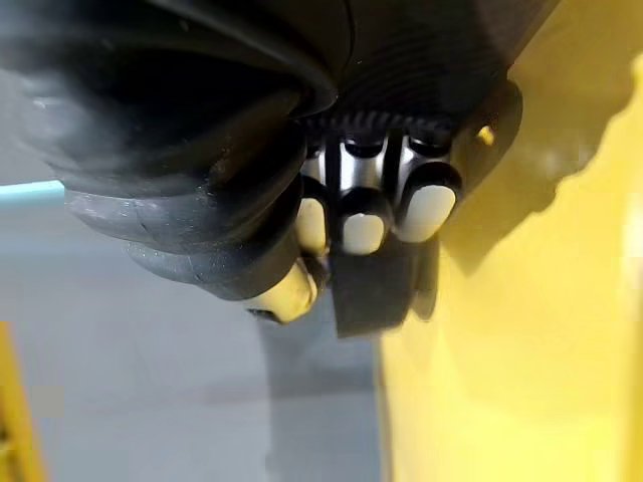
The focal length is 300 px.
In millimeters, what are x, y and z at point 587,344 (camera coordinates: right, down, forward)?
(55, 18, 60)

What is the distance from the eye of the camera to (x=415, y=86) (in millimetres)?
83

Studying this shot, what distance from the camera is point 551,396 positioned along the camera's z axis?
2.80 inches

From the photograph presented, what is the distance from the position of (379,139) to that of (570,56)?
0.05 metres

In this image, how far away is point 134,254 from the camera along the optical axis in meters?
0.07

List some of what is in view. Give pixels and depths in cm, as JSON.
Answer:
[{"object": "housing", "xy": [375, 296], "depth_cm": 16.5}]

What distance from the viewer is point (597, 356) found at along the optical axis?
2.64 inches

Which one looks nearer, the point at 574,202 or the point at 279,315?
the point at 574,202

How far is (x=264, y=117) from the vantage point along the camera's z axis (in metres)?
0.05

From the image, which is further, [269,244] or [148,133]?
[269,244]

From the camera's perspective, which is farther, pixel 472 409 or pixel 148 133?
pixel 472 409

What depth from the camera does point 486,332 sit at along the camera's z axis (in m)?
0.09

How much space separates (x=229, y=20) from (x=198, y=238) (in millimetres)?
39

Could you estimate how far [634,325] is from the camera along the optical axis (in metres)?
0.06

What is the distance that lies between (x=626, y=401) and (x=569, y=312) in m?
0.03

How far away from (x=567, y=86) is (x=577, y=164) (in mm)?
22

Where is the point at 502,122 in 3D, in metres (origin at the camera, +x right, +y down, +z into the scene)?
(0.056, -0.039, 0.089)

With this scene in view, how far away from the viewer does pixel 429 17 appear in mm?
65
